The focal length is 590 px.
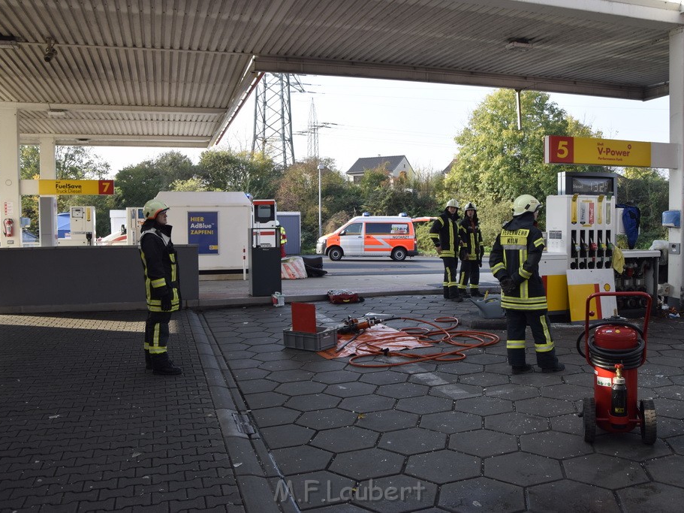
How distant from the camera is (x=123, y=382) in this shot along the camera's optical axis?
19.8 ft

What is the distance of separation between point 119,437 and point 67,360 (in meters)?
2.97

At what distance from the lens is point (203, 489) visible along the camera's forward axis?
357 cm

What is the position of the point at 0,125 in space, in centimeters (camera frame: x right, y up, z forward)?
(-947, 364, 1640)

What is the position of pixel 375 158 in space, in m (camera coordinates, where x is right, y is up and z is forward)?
(4.48, 13.20, 79.39)

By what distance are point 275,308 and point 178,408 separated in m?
6.27

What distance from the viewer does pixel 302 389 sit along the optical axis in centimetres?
581

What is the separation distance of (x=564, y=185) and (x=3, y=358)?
820 cm

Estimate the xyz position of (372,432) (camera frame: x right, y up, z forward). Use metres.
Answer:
(0.24, -1.38, 4.61)

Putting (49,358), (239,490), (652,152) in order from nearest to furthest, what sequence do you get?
1. (239,490)
2. (49,358)
3. (652,152)

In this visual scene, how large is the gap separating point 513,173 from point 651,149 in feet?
87.3

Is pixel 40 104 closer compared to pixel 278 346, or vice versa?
pixel 278 346

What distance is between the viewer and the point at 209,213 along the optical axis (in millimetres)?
16766

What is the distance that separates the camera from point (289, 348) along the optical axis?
765 cm

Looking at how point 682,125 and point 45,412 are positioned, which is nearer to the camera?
point 45,412

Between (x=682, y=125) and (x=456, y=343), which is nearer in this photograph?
(x=456, y=343)

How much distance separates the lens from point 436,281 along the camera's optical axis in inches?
652

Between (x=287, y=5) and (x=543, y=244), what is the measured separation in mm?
6181

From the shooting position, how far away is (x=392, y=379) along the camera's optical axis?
6099 millimetres

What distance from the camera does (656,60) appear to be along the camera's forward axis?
13.1 m

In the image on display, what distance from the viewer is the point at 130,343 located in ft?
26.2

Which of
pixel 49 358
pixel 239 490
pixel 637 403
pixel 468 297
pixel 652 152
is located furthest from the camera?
pixel 468 297

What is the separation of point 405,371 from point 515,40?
8042mm
